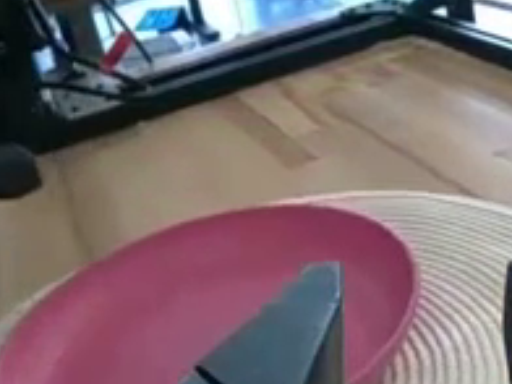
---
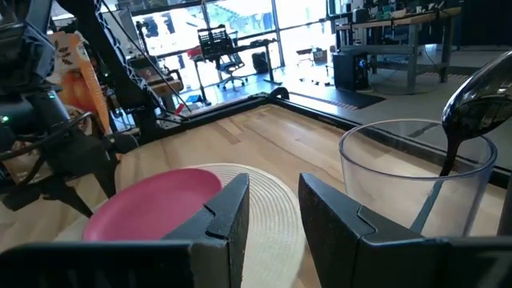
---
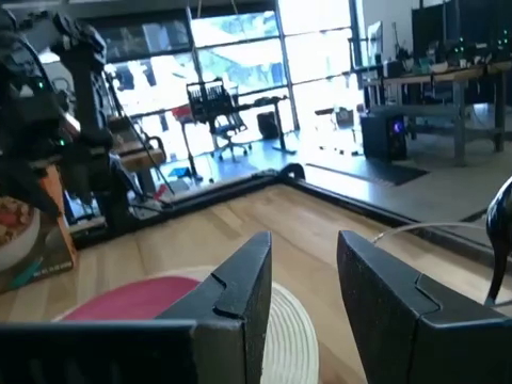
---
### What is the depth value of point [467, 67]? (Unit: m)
about 2.908m

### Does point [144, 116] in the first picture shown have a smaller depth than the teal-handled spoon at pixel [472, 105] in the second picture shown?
no

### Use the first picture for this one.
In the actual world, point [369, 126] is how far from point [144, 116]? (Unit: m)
about 0.201m

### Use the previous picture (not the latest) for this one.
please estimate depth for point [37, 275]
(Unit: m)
about 0.034m

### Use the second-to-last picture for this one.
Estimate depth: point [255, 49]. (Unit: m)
about 3.960m

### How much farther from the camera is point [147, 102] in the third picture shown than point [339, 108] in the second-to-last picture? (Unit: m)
1.167m

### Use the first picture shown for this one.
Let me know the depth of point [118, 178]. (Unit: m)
about 0.592m

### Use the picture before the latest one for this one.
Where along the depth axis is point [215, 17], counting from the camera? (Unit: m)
about 3.752m

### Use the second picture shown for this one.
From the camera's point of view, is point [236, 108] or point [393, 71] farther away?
point [393, 71]

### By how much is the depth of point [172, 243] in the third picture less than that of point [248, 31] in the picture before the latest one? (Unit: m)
3.364m

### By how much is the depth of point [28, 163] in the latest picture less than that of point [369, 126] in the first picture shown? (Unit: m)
0.172m

